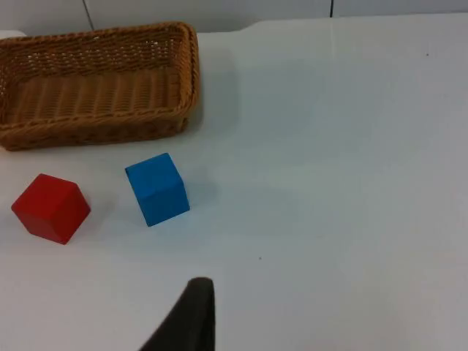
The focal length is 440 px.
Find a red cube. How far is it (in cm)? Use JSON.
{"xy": [51, 208], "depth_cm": 44.8}
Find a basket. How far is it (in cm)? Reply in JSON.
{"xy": [99, 83], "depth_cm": 63.7}
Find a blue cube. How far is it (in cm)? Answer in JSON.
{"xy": [157, 188], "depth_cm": 45.6}
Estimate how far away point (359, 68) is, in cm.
63.6
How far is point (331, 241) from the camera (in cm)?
45.4
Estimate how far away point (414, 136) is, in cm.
54.1
